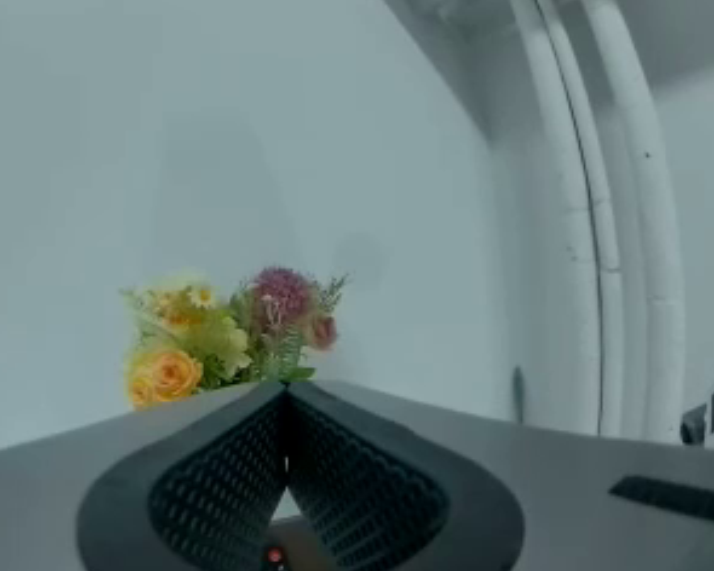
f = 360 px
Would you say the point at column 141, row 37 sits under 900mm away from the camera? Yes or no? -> Yes
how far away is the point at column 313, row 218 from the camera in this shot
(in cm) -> 70cm
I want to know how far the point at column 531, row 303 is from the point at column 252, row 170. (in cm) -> 97cm
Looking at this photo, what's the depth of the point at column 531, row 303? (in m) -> 1.18m
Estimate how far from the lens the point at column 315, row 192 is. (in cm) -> 70cm
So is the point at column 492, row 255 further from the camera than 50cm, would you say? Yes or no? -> Yes
